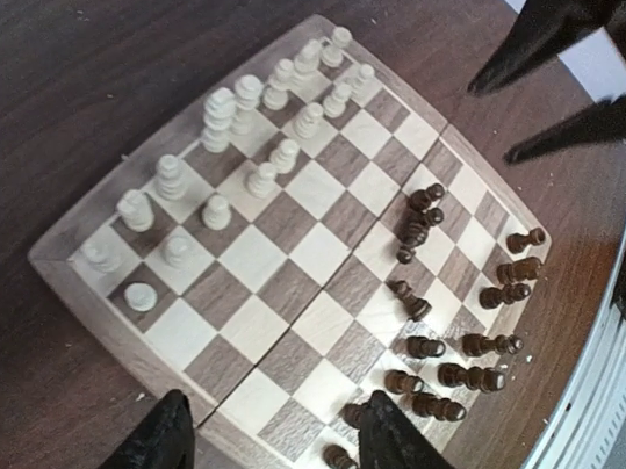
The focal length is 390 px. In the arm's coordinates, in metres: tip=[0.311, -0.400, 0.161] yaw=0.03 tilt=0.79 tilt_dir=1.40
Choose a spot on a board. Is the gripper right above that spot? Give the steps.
Board: pixel (279, 326)
Going straight down, the gripper lands at: (233, 375)
Error right in the image ≈ 0.026 m
Error up in the image ≈ 0.028 m
Image right, in the arm's axes = (cos(yaw), sin(yaw)) = (cos(0.03), sin(0.03)) = (1.000, 0.030)
Image up, in the arm's axes = (-sin(yaw), cos(yaw)) = (-0.030, 1.000)
Move = error right × image right + error up × image up = 0.026 × (1.000, 0.030) + 0.028 × (-0.030, 1.000) = (0.025, 0.029) m
Target = tip + move = (0.311, -0.400) + (0.025, 0.029) = (0.336, -0.371) m
Length of the move = √(0.025² + 0.029²) = 0.038 m
Lined up (within 0.02 m)? 0.038 ≥ 0.02, so no
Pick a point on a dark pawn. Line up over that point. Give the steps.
Dark pawn: pixel (421, 347)
Going straight down, the gripper lands at: (233, 375)
Error right in the image ≈ 0.114 m
Error up in the image ≈ 0.013 m
Image right, in the arm's axes = (cos(yaw), sin(yaw)) = (cos(0.03), sin(0.03)) = (1.000, 0.030)
Image up, in the arm's axes = (-sin(yaw), cos(yaw)) = (-0.030, 1.000)
Move = error right × image right + error up × image up = 0.114 × (1.000, 0.030) + 0.013 × (-0.030, 1.000) = (0.114, 0.016) m
Target = tip + move = (0.311, -0.400) + (0.114, 0.016) = (0.425, -0.384) m
Length of the move = √(0.114² + 0.016²) = 0.115 m
Already lined up (within 0.02 m)? 0.115 ≥ 0.02, so no
